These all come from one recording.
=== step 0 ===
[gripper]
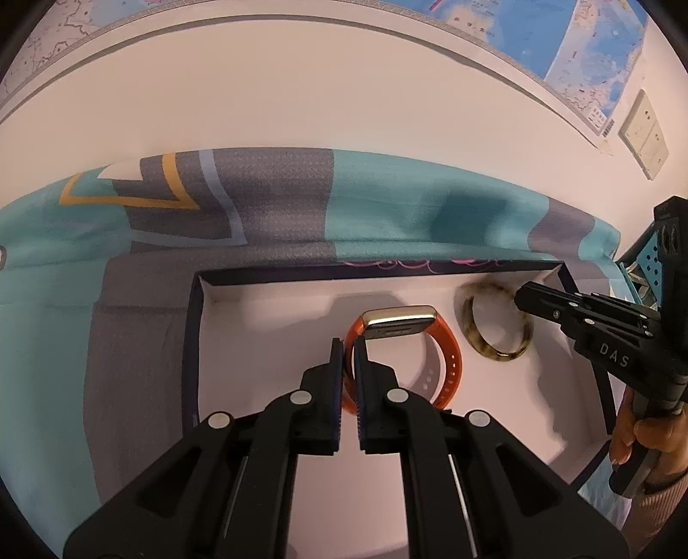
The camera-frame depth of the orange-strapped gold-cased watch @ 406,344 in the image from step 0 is 151 millimeters.
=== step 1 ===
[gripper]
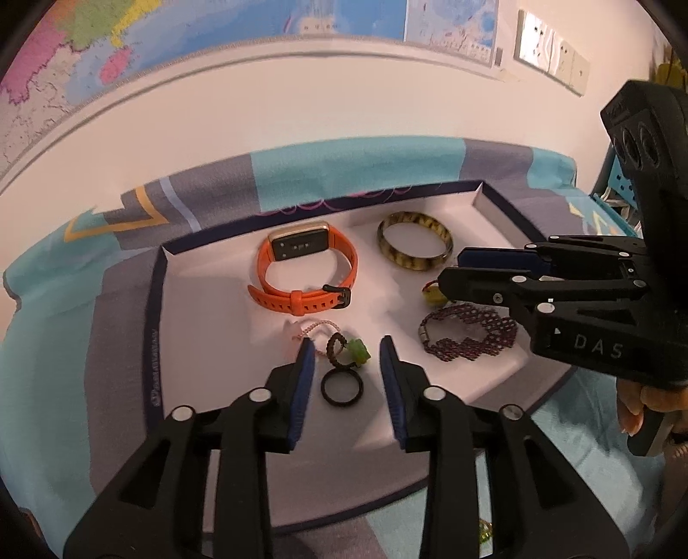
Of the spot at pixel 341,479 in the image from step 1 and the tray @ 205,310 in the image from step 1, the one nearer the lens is the spot at pixel 341,479 in the image from step 1.
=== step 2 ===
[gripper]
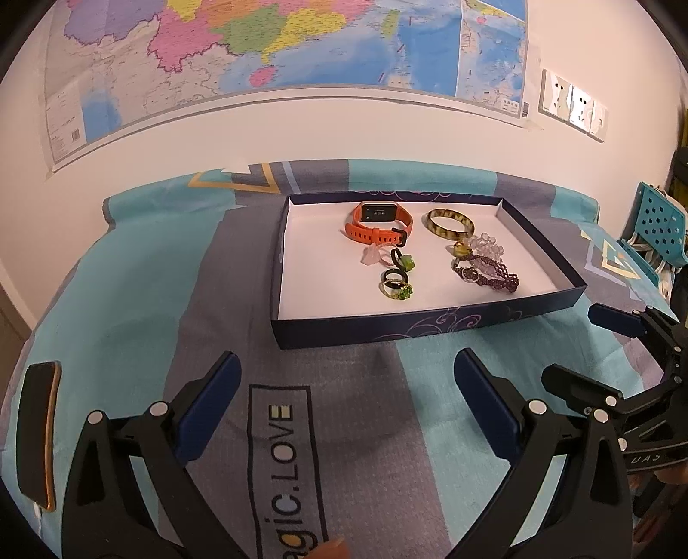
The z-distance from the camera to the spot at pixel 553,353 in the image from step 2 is 168 millimeters.
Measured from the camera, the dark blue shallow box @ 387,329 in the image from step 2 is 173 millimeters away.
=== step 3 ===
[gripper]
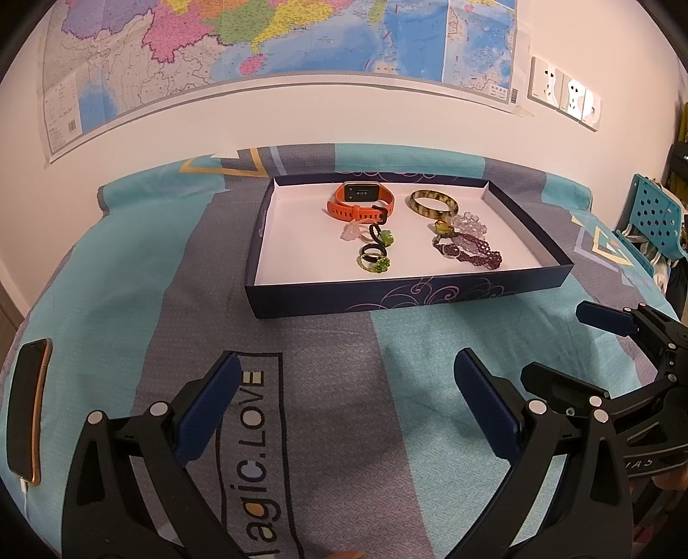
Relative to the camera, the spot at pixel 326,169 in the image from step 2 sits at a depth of 351 millimeters.
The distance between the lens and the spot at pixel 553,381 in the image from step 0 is 155 millimeters.
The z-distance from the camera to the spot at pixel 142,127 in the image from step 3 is 281 millimeters.
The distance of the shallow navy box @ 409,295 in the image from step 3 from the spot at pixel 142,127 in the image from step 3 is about 464 millimeters.
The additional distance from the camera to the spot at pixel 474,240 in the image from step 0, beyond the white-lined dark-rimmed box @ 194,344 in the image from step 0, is 141 millimeters.
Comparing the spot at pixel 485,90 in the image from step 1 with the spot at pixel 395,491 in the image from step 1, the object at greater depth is the spot at pixel 485,90 in the image from step 1.
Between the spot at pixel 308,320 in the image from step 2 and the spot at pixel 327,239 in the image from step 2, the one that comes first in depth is the spot at pixel 308,320 in the image from step 2.
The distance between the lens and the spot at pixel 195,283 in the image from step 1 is 173 millimeters.
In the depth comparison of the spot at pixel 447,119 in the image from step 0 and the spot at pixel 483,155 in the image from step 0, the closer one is the spot at pixel 447,119 in the image from step 0.
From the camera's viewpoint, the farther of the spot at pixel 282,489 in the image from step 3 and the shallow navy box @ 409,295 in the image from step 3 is the shallow navy box @ 409,295 in the image from step 3.
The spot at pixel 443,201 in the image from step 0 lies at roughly 208 millimeters from the camera.
